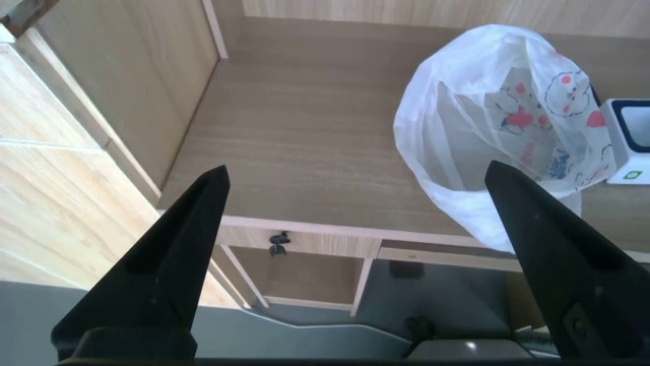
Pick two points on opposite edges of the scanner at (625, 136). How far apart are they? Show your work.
Real size ≈ 12.3 cm
Opposite edges: (625, 99), (625, 184)
Size in the image = 184 − 99 = 85 px
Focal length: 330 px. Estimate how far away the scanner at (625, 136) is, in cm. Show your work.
Distance = focal length × real size ÷ size in the image = 330 × 12.3 ÷ 85 = 47.8 cm
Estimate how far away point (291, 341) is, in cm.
102.1
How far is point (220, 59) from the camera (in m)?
0.614
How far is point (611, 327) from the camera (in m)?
0.072
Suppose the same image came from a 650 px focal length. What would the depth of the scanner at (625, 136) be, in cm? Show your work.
Distance = focal length × real size ÷ size in the image = 650 × 12.3 ÷ 85 = 94.1 cm
